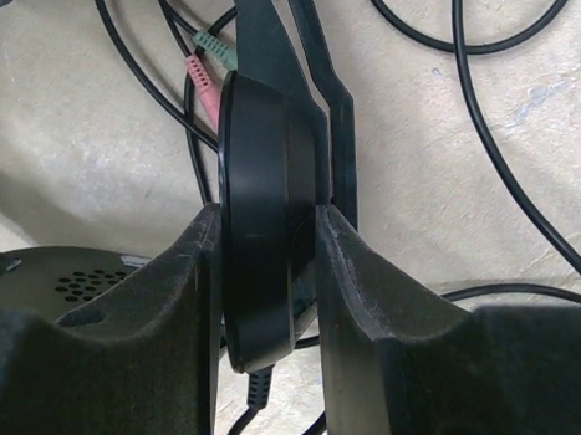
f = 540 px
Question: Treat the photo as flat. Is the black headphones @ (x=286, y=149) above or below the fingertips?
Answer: Above.

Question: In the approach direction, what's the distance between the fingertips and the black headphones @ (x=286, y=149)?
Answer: 0.3 in.

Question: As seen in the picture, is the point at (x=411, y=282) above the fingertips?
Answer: No.

